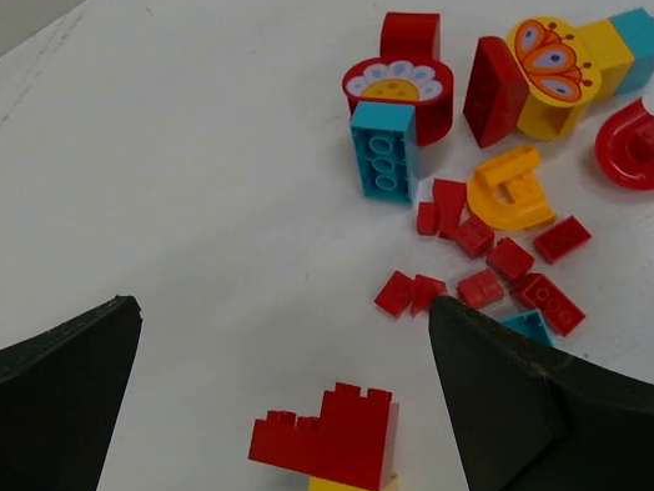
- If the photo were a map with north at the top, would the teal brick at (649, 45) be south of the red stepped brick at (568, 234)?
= no
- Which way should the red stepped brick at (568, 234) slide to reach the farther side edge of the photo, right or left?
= left
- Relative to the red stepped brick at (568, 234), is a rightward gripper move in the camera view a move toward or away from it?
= toward
